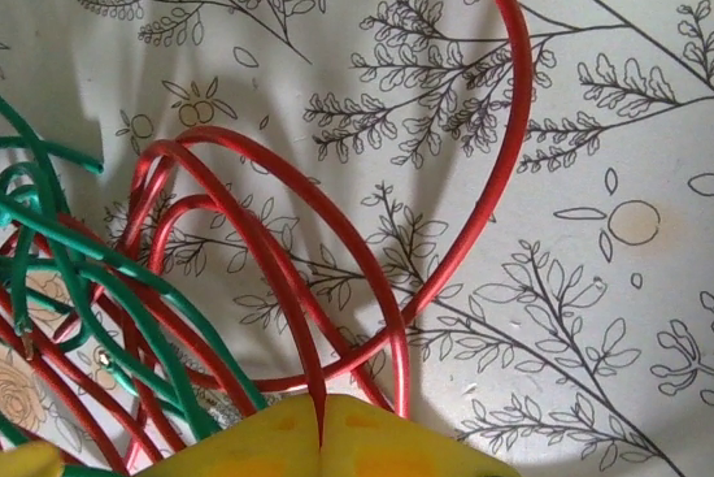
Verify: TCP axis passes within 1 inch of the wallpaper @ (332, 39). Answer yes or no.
no
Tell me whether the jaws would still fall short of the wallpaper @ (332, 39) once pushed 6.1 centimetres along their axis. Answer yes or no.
no
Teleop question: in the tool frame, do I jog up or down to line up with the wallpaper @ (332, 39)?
up
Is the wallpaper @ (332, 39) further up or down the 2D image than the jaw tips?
up
